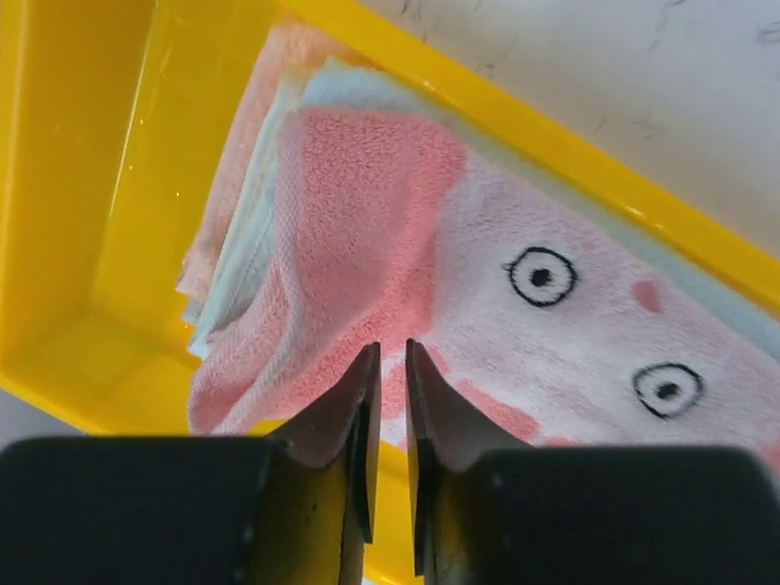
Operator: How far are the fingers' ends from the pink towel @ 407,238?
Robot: About 40 mm
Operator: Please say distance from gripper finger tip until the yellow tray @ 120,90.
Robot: About 178 mm
